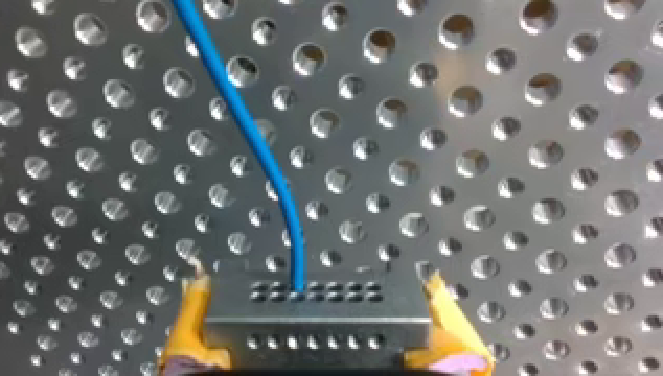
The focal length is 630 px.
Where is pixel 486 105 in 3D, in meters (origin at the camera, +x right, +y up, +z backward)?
(0.043, 0.023, -0.178)

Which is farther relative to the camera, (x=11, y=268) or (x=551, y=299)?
(x=11, y=268)

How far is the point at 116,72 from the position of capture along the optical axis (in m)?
0.186

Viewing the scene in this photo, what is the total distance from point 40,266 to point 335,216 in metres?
0.119

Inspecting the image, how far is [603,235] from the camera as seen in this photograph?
0.196 metres

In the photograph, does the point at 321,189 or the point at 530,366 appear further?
the point at 530,366

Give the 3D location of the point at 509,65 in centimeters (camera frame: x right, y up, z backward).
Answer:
(4.7, 3.3, -17.2)

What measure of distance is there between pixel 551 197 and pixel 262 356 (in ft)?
0.370

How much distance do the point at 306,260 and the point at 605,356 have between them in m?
0.110

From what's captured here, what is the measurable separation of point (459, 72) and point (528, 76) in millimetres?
18

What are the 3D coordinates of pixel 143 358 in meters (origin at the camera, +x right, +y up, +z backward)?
(-0.078, -0.071, -0.257)

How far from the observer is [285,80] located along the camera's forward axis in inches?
7.12

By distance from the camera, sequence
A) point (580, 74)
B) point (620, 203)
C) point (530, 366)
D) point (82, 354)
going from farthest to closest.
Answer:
point (82, 354) → point (530, 366) → point (620, 203) → point (580, 74)

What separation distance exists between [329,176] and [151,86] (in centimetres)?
6.0

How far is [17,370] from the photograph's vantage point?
10.72 inches

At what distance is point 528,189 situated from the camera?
191 millimetres

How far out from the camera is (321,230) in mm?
209

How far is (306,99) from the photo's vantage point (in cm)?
18.4

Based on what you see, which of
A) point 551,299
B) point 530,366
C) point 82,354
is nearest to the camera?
point 551,299

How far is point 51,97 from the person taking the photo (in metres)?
0.194

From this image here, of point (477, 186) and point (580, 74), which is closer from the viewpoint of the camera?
point (580, 74)

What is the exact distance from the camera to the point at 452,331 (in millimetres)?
118
